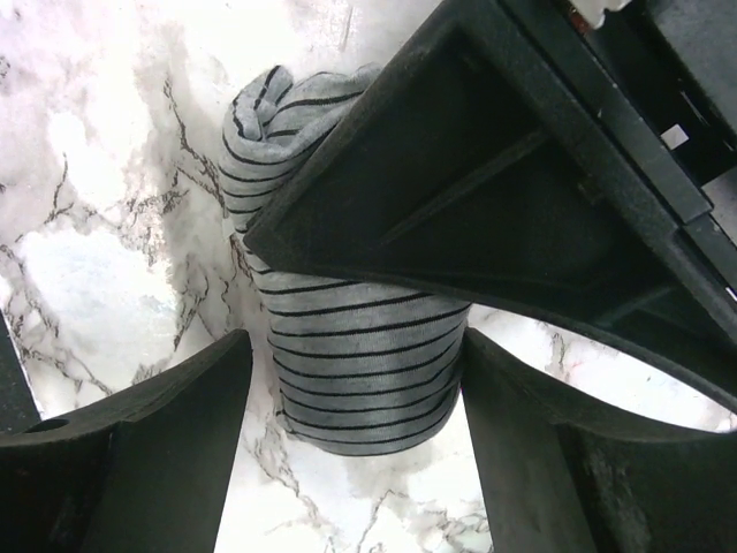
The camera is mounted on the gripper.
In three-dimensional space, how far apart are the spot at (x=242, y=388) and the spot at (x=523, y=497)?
0.086 meters.

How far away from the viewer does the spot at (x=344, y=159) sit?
0.090 meters.

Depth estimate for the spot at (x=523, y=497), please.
0.087 meters.

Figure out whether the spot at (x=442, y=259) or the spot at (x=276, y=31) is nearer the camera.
The spot at (x=442, y=259).

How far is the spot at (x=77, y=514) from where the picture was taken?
0.063 meters.

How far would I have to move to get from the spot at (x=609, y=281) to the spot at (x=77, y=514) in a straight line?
0.097 meters.

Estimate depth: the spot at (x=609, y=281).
0.088 meters.

